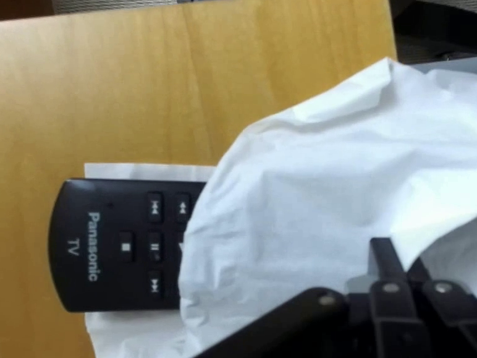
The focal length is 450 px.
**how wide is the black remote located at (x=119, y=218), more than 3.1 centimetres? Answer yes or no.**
yes

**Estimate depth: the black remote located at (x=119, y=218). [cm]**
17.0

